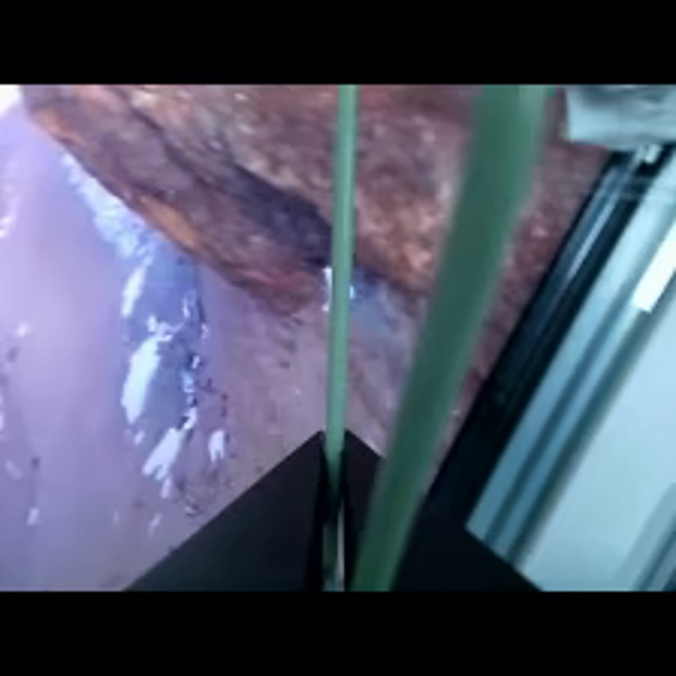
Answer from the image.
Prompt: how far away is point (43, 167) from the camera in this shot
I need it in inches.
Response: 15.3 inches

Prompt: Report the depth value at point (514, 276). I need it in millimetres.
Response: 409 millimetres

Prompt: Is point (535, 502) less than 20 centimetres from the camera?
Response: No

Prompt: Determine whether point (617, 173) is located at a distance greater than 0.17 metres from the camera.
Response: Yes

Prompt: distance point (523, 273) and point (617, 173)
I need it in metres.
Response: 0.073 metres

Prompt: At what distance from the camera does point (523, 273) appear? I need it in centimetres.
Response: 40.9 centimetres

